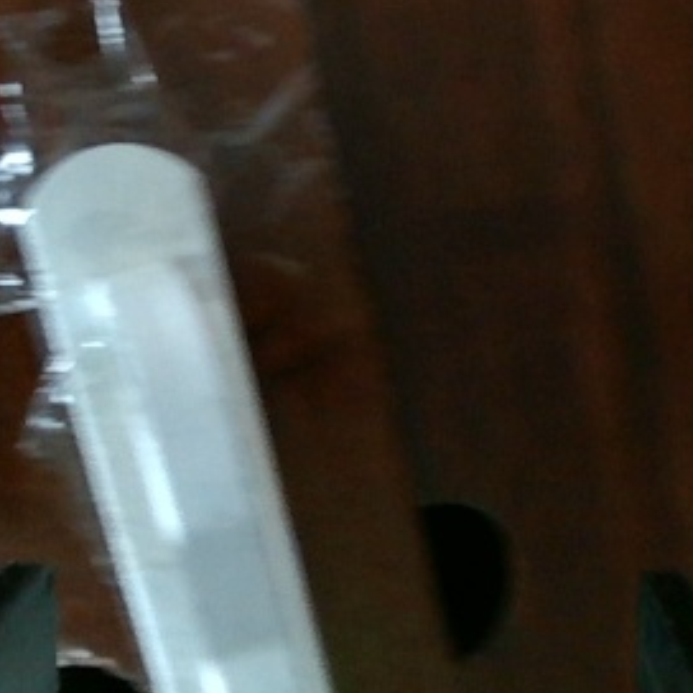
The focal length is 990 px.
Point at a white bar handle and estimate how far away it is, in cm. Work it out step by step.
Pixel: (187, 459)
Endpoints: (98, 513), (275, 468)
Span in pixels = √((275 − 98)² + (513 − 468)²) = 183 px
Physical span ≈ 3.1 cm
Distance from the camera = focal length × physical span ÷ span in pixels = 990 × 3.1 ÷ 183 = 16.8 cm
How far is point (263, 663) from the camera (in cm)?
17.3
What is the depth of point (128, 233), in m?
0.17
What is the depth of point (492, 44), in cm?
20.3
